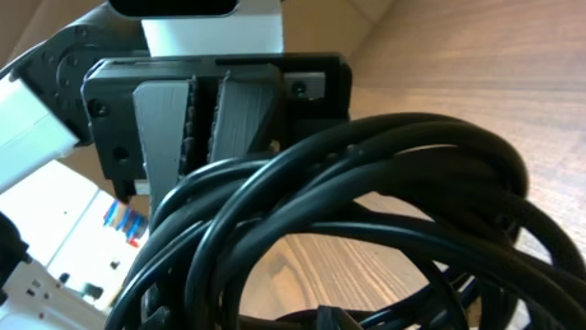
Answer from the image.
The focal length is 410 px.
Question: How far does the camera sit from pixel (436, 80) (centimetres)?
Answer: Maybe 65 cm.

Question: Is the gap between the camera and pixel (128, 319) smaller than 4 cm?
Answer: no

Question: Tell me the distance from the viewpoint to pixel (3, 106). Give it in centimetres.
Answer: Its depth is about 22 cm.

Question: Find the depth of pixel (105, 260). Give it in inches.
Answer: It's roughly 85 in from the lens.

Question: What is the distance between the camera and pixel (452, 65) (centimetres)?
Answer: Close to 64 cm.

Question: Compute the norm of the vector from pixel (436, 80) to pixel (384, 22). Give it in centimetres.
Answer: roughly 35 cm

